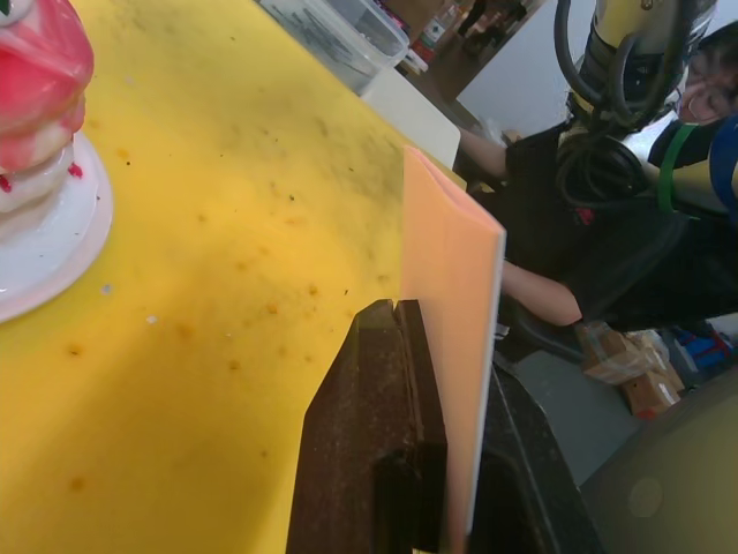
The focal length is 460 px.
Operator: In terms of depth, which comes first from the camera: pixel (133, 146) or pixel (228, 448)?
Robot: Pixel (228, 448)
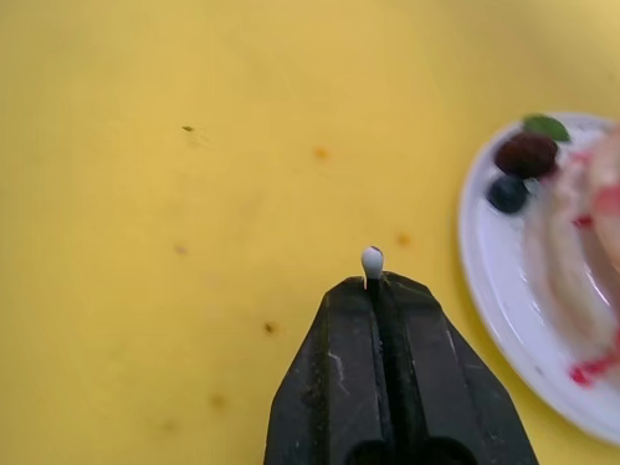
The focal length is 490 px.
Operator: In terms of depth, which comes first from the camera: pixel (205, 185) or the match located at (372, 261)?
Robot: The match located at (372, 261)
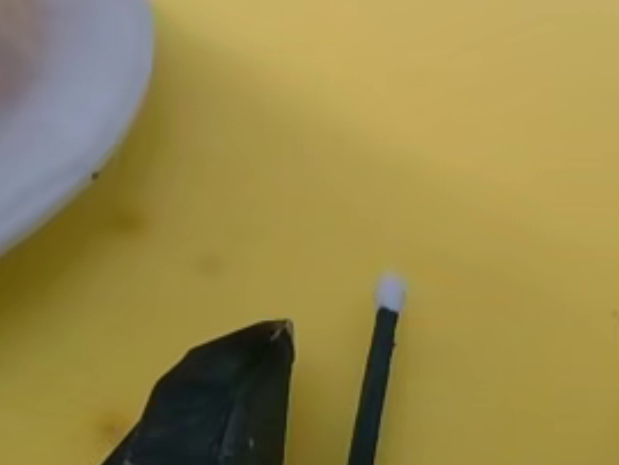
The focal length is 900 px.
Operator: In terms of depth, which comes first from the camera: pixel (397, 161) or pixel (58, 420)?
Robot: Pixel (58, 420)
